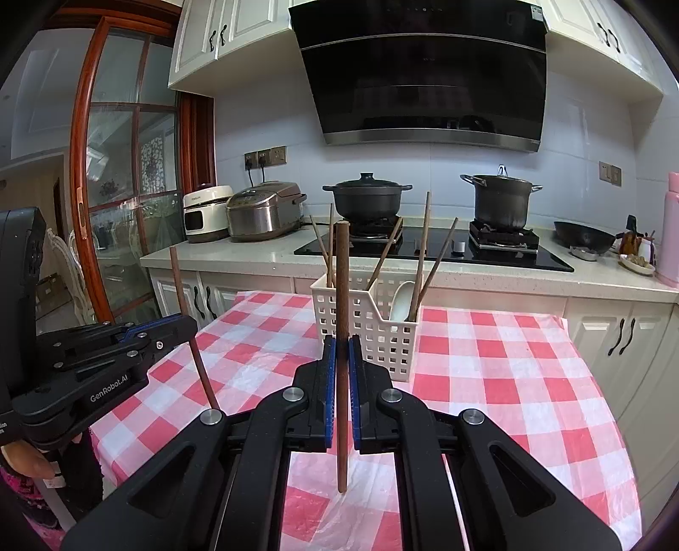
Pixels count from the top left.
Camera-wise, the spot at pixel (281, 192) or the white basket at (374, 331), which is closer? The white basket at (374, 331).
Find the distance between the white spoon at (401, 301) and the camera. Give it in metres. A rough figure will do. About 0.39 m.
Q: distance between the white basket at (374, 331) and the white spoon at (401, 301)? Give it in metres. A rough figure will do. About 0.07 m.
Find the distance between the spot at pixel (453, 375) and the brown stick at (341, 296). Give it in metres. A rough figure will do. About 0.34 m.
